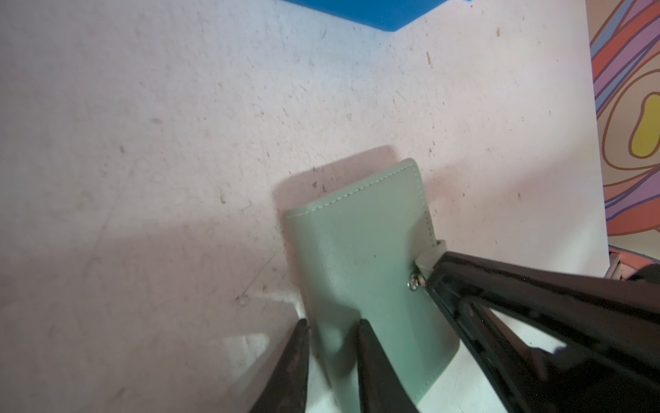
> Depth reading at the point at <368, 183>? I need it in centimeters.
Around 9.6cm.
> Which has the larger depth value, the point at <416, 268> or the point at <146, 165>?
The point at <416, 268>.
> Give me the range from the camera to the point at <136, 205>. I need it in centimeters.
Around 7.0cm.
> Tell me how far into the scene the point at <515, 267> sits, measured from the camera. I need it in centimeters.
Around 8.7cm.
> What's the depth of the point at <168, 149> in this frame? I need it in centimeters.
Around 7.4cm.
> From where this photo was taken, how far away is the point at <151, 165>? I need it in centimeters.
Around 7.2cm.
